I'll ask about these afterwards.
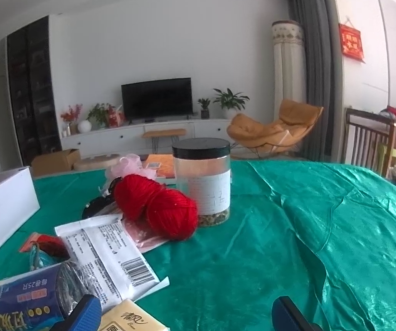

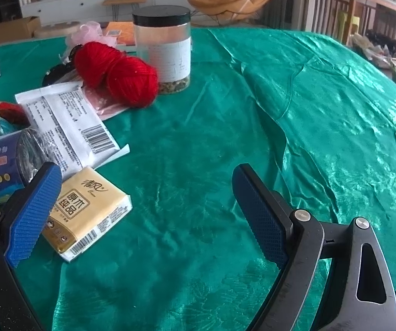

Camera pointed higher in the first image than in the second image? yes
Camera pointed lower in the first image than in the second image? no
